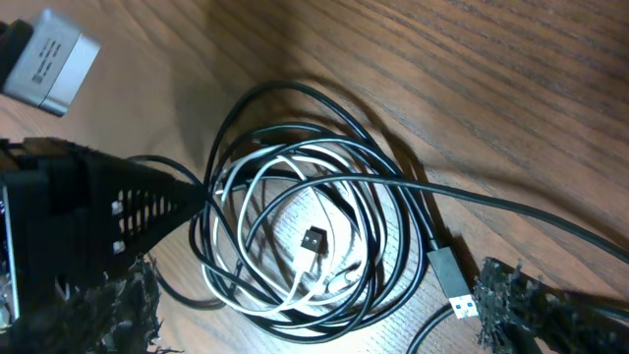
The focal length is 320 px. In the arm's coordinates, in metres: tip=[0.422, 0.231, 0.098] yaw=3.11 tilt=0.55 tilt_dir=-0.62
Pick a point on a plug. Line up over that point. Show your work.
Plug: pixel (442, 257)
Going straight down, the gripper lands at: (392, 214)
Error right in the picture ≈ 0.029 m
Error up in the picture ≈ -0.018 m
Picture right, in the arm's axes = (cos(yaw), sin(yaw)) = (cos(3.11), sin(3.11)) = (-1.000, 0.032)
Picture up, in the arm's axes = (-sin(yaw), cos(yaw)) = (-0.032, -1.000)
Move = error right × picture right + error up × picture up = 0.029 × (-1.000, 0.032) + (-0.018) × (-0.032, -1.000) = (-0.028, 0.019) m
Goal = tip + move = (0.422, 0.231) + (-0.028, 0.019) = (0.394, 0.250) m
Distance to move = √((-0.028)² + 0.019²) = 0.034 m
Lined up before moving (within 0.02 m)? 0.034 ≥ 0.02, so no
